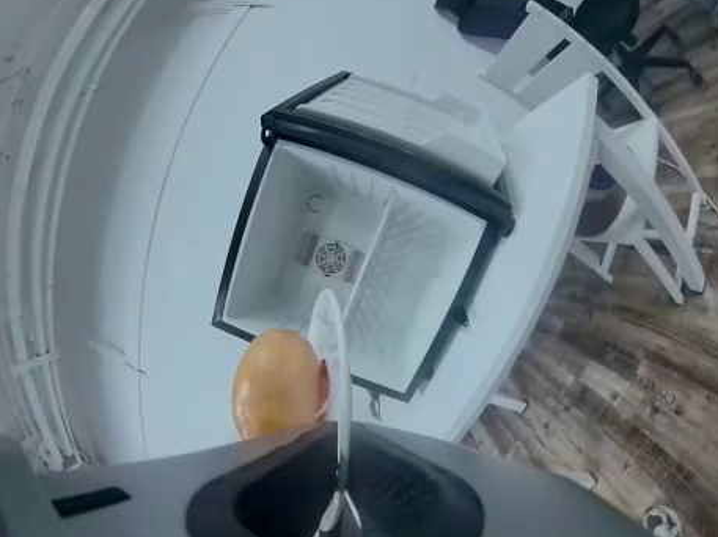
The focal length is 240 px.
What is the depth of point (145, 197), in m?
1.057
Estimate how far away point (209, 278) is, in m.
1.146
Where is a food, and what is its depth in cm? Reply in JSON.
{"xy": [282, 382], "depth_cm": 12.8}
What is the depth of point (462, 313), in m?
0.417
